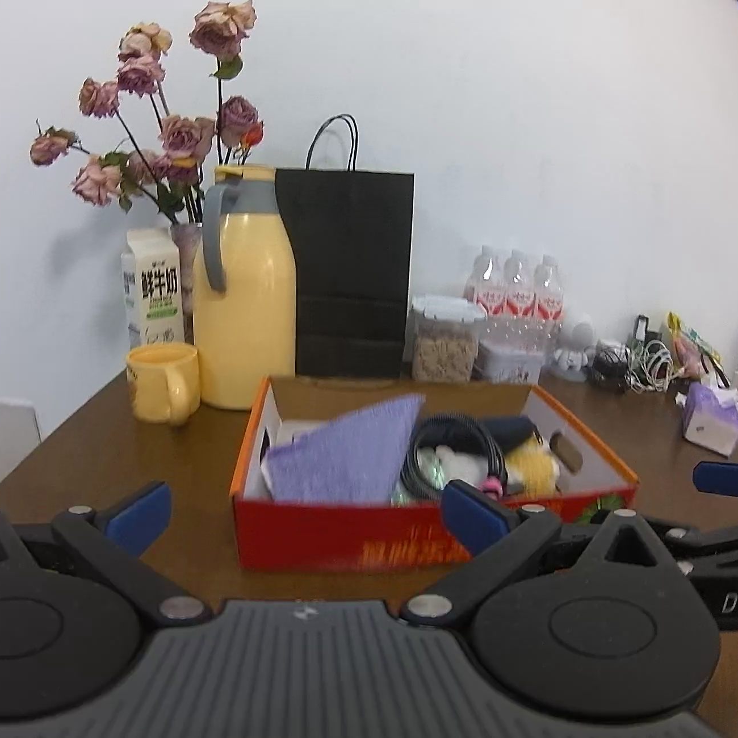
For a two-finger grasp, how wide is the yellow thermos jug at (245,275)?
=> The width of the yellow thermos jug at (245,275) is 13.3cm.
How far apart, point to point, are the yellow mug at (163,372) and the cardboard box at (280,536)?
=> The 3D distance between the yellow mug at (163,372) and the cardboard box at (280,536) comes to 28.2cm.
